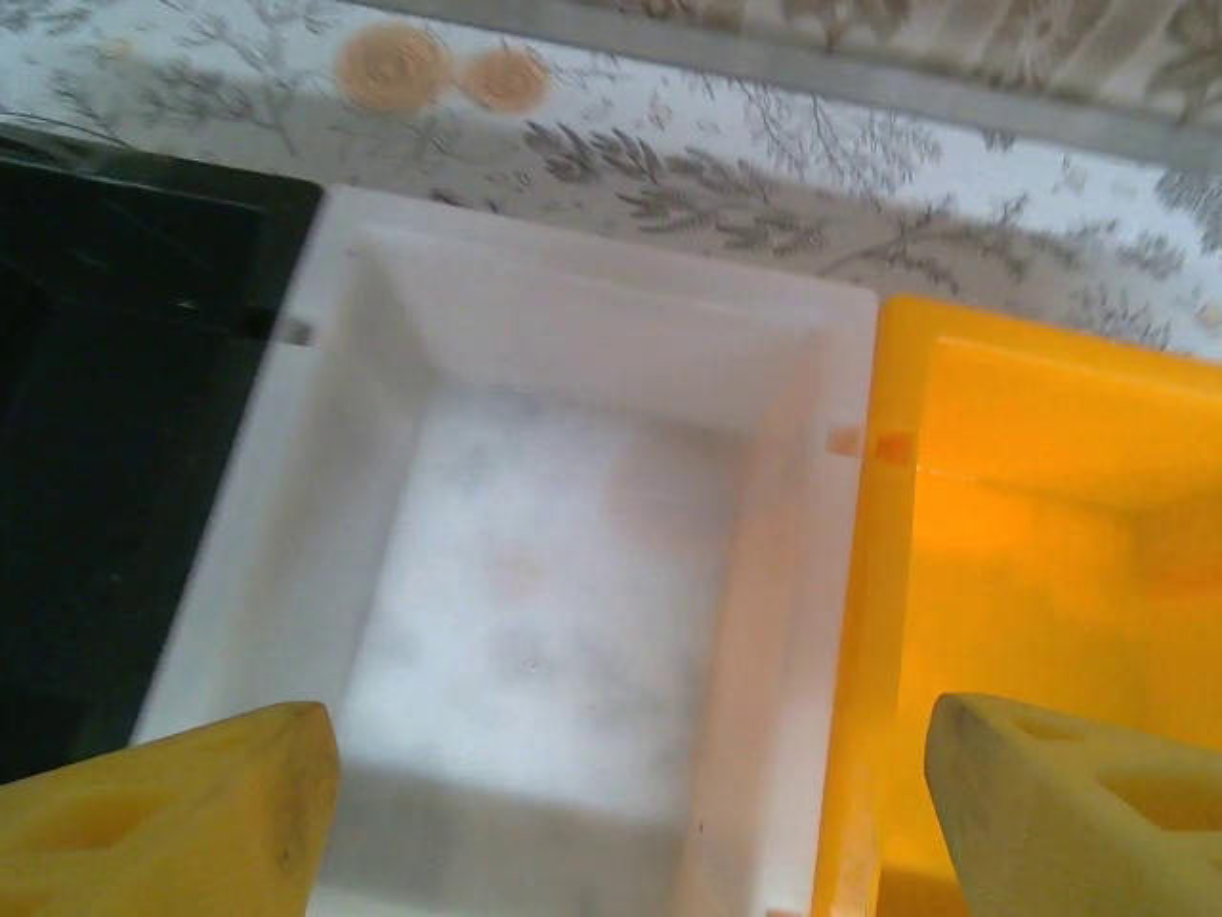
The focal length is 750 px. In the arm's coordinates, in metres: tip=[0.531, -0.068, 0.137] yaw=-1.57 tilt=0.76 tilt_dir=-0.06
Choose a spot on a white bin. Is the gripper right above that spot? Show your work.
White bin: pixel (573, 316)
Going straight down, the gripper lands at: (606, 712)
Error right in the picture: about -0.009 m
Error up in the picture: about 0.091 m
Picture right, in the arm's axes = (cos(yaw), sin(yaw)) = (cos(-1.57), sin(-1.57)) = (0.001, -1.000)
Picture up, in the arm's axes = (-sin(yaw), cos(yaw)) = (1.000, 0.001)
Move = error right * picture right + error up * picture up = -0.009 * (0.001, -1.000) + 0.091 * (1.000, 0.001) = (0.091, 0.009) m
Goal = tip + move = (0.531, -0.068) + (0.091, 0.009) = (0.622, -0.059) m
Length of the move = sqrt(0.091^2 + 0.009^2) = 0.091 m
Lined up (within 0.02 m)? 0.091 >= 0.02, so no
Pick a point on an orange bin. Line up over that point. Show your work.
Orange bin: pixel (1033, 392)
Going straight down, the gripper lands at: (606, 712)
Error right in the picture: about 0.095 m
Error up in the picture: about 0.068 m
Picture right, in the arm's axes = (cos(yaw), sin(yaw)) = (cos(-1.57), sin(-1.57)) = (0.001, -1.000)
Picture up, in the arm's axes = (-sin(yaw), cos(yaw)) = (1.000, 0.001)
Move = error right * picture right + error up * picture up = 0.095 * (0.001, -1.000) + 0.068 * (1.000, 0.001) = (0.068, -0.095) m
Goal = tip + move = (0.531, -0.068) + (0.068, -0.095) = (0.599, -0.163) m
Length of the move = sqrt(0.068^2 + (-0.095)^2) = 0.117 m
Lined up before moving (within 0.02 m)? 0.117 >= 0.02, so no
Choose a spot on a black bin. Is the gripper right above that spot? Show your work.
Black bin: pixel (115, 440)
Going straight down, the gripper lands at: (606, 712)
Error right in the picture: about -0.147 m
Error up in the picture: about 0.078 m
Picture right, in the arm's axes = (cos(yaw), sin(yaw)) = (cos(-1.57), sin(-1.57)) = (0.001, -1.000)
Picture up, in the arm's axes = (-sin(yaw), cos(yaw)) = (1.000, 0.001)
Move = error right * picture right + error up * picture up = -0.147 * (0.001, -1.000) + 0.078 * (1.000, 0.001) = (0.078, 0.147) m
Goal = tip + move = (0.531, -0.068) + (0.078, 0.147) = (0.609, 0.079) m
Length of the move = sqrt(0.078^2 + 0.147^2) = 0.166 m
Lined up (within 0.02 m)? 0.166 >= 0.02, so no
